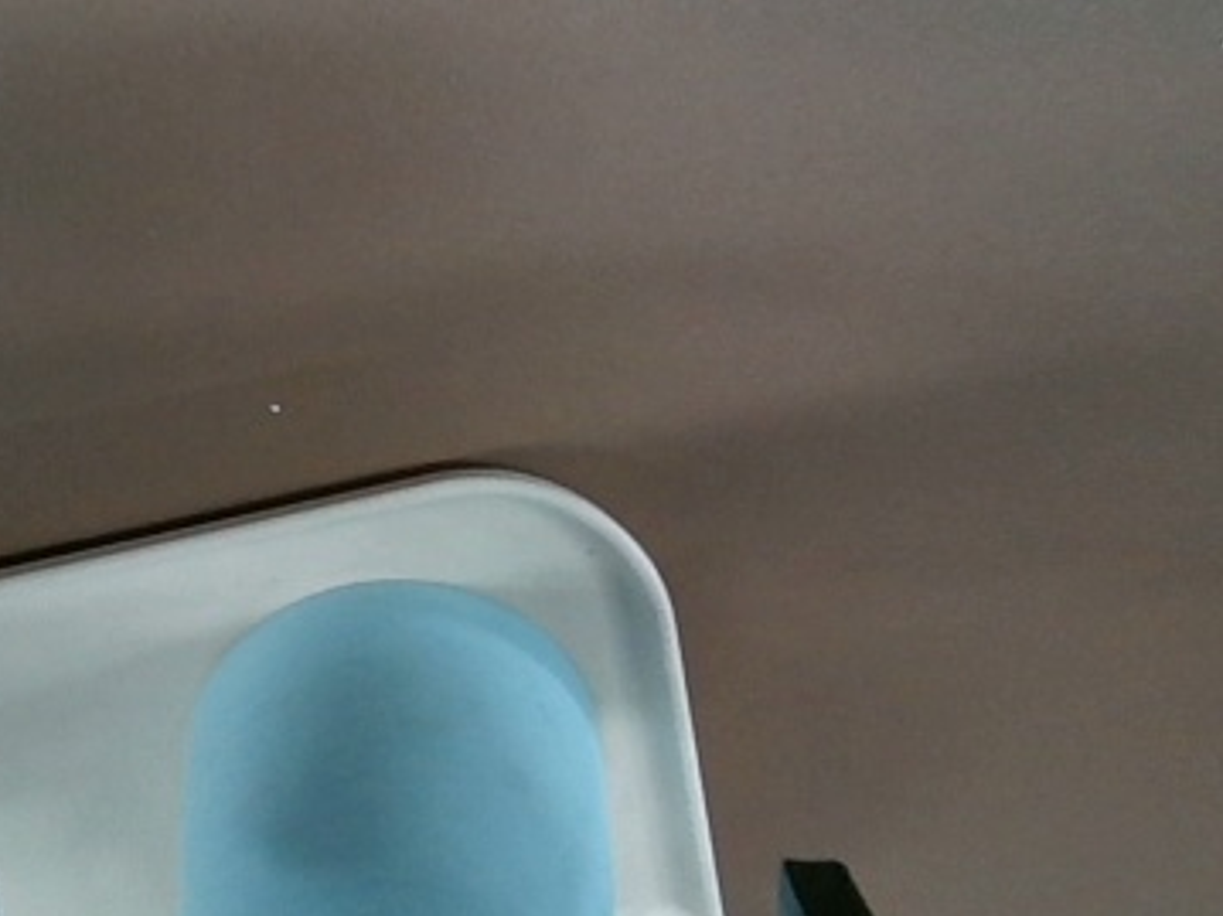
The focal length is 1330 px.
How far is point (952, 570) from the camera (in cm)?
24.1
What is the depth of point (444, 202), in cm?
21.2
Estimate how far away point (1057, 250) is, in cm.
22.3
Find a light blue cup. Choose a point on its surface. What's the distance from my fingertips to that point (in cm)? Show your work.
Where the fingertips would meet: at (394, 891), depth ≈ 16.4 cm
Light blue cup: at (393, 897), depth ≈ 16.5 cm
Ahead = object depth − fingertip depth = 16.5 − 16.4 = 0.1 cm
Right of the fingertips ≈ 0.0 cm
Down from the fingertips ≈ 0.1 cm
Total distance = √(ahead² + right² + down²) = √(0.1² + 0.0² + 0.1²) = 0.1 cm
